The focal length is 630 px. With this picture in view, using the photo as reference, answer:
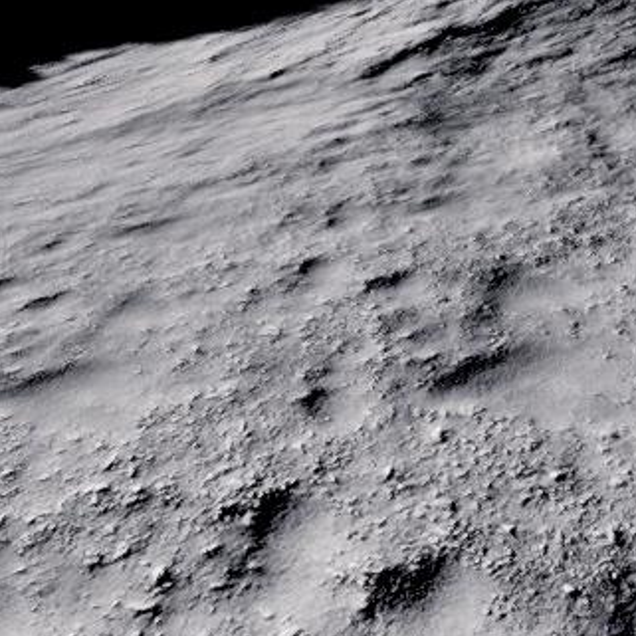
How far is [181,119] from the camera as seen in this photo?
1587 centimetres

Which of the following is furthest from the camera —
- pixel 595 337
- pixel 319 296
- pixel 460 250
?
pixel 460 250

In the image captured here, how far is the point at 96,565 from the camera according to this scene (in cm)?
384

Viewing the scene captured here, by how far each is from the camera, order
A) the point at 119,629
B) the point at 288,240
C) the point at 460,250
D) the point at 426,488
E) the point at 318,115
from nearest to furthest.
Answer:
the point at 119,629 < the point at 426,488 < the point at 460,250 < the point at 288,240 < the point at 318,115

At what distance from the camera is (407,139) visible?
40.0 feet

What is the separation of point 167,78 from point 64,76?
17.6ft

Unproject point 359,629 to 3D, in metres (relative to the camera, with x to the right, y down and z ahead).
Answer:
(0.24, 1.75, 3.41)

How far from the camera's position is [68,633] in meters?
3.38

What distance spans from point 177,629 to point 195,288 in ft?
15.6

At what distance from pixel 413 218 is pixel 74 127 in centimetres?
1137

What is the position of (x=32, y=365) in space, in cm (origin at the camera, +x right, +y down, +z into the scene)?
(-297, 49, 624)

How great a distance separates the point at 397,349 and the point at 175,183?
6825 mm

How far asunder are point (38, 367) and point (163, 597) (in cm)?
346

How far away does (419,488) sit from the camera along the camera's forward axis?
4.41 m

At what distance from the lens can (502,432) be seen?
16.1 ft

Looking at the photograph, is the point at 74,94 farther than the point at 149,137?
Yes

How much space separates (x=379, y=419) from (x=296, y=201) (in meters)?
5.52

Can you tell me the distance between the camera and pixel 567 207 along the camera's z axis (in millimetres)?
8770

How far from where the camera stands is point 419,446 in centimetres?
481

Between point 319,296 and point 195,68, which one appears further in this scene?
point 195,68

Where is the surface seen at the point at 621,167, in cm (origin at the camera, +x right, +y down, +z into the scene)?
(400, -192, 981)

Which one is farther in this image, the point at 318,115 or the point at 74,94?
the point at 74,94

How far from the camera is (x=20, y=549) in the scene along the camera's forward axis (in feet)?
13.1
